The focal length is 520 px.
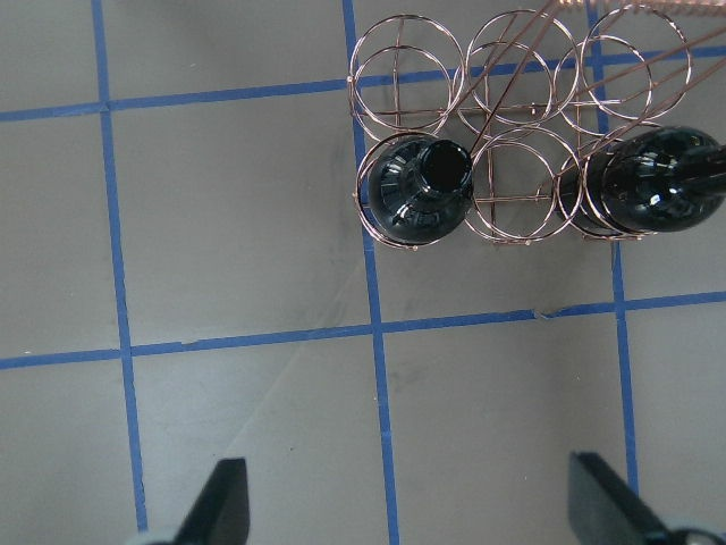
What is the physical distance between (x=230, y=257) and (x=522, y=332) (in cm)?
29.2

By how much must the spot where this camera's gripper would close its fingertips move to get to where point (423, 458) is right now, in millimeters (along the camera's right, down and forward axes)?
(42, 124, 351)

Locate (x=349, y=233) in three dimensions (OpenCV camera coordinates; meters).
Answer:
(-0.019, -0.035, 0.508)

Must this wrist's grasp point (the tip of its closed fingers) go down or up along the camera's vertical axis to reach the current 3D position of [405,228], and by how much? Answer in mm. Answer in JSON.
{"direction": "up", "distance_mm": 87}

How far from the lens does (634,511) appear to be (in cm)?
11.3

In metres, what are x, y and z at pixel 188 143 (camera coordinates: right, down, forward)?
(-0.175, -0.121, 0.506)

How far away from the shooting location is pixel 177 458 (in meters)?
0.510

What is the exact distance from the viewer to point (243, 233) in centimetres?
50.7

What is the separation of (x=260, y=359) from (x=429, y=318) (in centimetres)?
16.9

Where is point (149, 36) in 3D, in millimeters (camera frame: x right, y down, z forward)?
(-213, -224, 504)

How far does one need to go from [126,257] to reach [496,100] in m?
0.388

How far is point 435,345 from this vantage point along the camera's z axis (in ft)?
1.671

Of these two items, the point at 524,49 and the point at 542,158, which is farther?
the point at 524,49

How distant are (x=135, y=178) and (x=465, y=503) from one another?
1.475 feet

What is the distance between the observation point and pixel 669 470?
0.512m

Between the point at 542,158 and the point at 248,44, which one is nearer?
the point at 542,158

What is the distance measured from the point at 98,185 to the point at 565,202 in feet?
1.430

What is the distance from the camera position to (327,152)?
0.507 meters

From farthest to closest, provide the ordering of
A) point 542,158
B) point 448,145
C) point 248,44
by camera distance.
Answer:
point 248,44, point 542,158, point 448,145

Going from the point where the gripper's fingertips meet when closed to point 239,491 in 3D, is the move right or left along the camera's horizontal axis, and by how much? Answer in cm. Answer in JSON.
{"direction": "left", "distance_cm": 4.4}

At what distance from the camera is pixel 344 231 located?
0.508 metres

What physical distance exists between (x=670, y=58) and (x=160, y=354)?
0.573m

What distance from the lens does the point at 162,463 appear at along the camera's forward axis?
0.510 m

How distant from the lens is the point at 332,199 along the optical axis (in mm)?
507

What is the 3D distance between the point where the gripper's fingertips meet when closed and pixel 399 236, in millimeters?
216

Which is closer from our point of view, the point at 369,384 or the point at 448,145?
the point at 448,145

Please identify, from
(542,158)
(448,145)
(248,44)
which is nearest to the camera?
(448,145)
